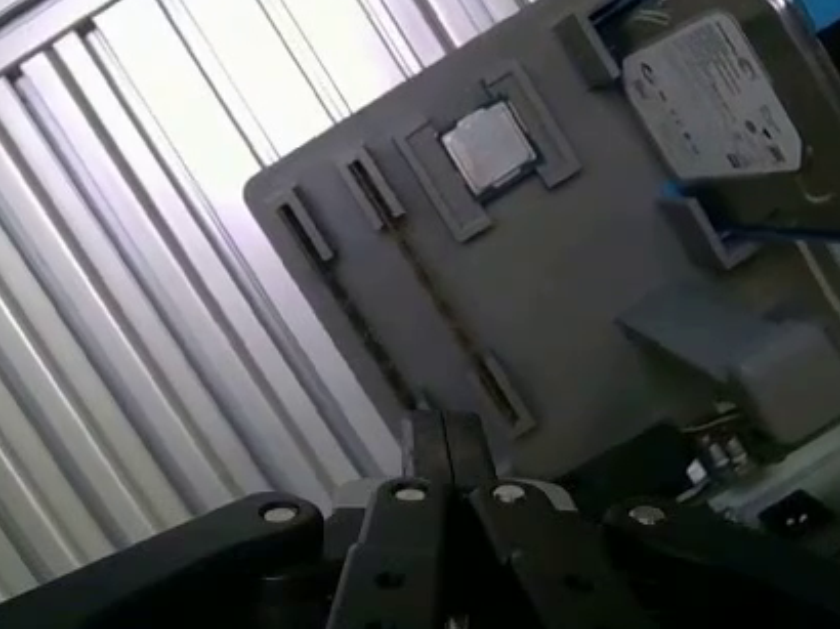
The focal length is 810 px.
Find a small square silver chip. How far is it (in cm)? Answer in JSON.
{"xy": [488, 146], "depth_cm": 35.5}
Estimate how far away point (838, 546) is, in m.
0.322
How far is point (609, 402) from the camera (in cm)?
37.4
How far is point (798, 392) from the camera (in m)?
0.237
